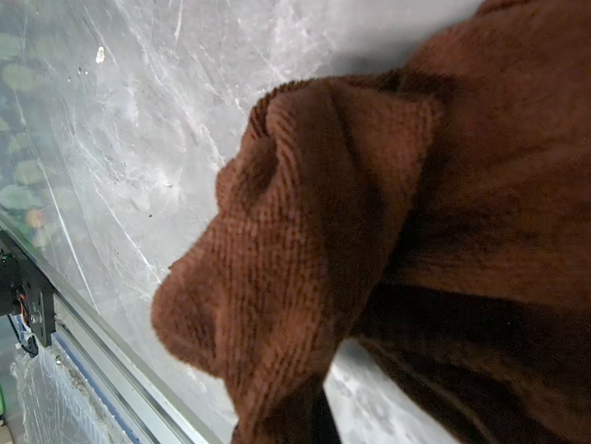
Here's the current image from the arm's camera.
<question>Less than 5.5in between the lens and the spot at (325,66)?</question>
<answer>Yep.</answer>
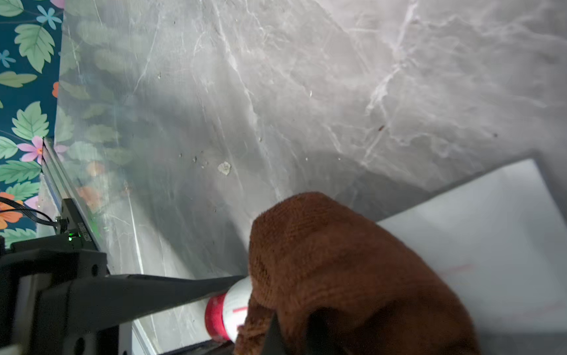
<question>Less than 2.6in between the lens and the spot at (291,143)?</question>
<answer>Nope.</answer>
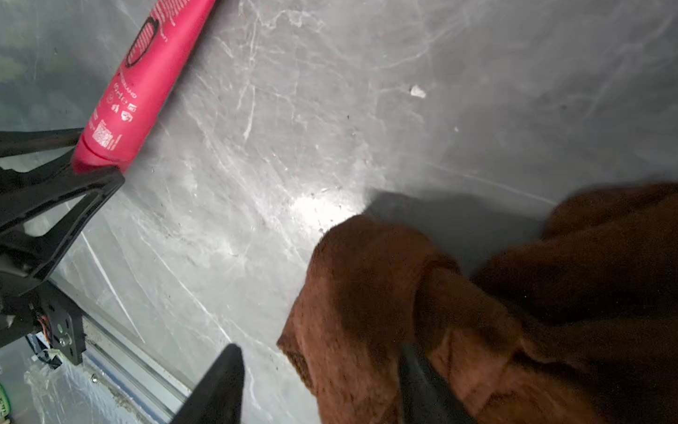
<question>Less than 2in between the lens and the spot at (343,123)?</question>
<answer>Nope.</answer>
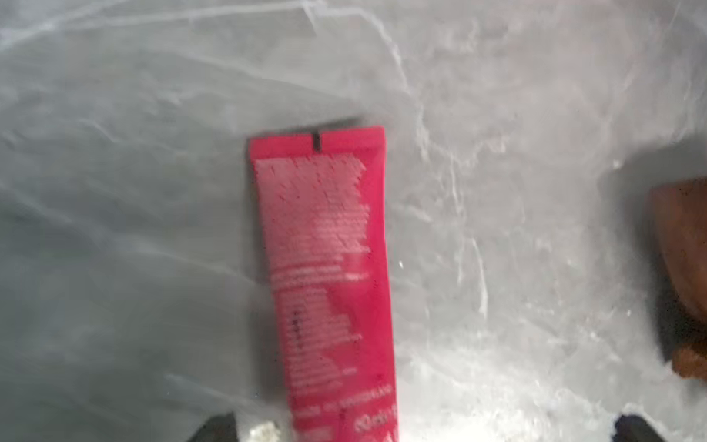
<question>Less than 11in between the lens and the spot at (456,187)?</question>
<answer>Yep.</answer>
